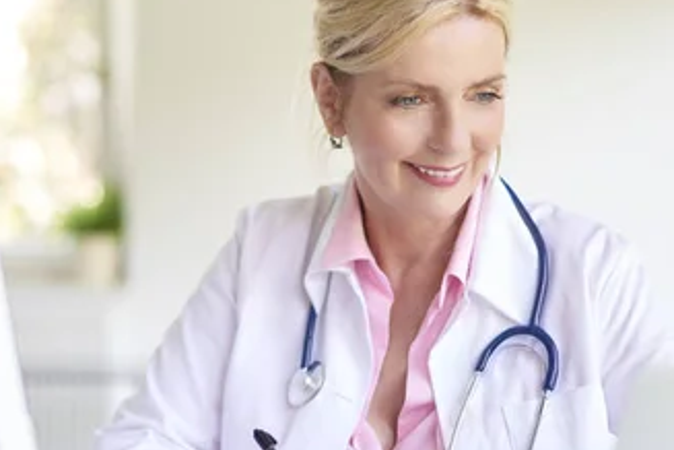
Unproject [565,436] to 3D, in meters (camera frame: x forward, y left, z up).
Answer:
(1.58, -0.25, -0.23)

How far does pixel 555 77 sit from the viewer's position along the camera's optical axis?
3922mm

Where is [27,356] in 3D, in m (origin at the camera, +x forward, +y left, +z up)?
(4.16, 0.92, -0.39)

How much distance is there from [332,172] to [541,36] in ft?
2.25

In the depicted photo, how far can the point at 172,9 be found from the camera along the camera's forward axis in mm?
4086

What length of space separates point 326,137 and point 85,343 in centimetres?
234

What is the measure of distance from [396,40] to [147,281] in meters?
2.58

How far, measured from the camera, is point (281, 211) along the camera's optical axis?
72.3 inches

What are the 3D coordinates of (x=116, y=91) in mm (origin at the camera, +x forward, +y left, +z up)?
(4509, 703, 425)

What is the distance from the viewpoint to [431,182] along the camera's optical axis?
171 centimetres

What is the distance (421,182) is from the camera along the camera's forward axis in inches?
67.5

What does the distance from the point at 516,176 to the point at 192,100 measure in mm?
944

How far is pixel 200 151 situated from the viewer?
408 centimetres

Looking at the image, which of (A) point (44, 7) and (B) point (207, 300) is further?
(A) point (44, 7)

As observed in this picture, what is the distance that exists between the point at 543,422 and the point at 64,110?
3.23 m

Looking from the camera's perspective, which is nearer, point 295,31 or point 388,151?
point 388,151

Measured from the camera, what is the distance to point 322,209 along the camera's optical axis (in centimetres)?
184

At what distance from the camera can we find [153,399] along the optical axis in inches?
66.5

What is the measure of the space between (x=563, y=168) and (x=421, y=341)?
232 centimetres

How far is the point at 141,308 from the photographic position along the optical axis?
4.15m

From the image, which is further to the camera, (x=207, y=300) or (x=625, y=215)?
(x=625, y=215)
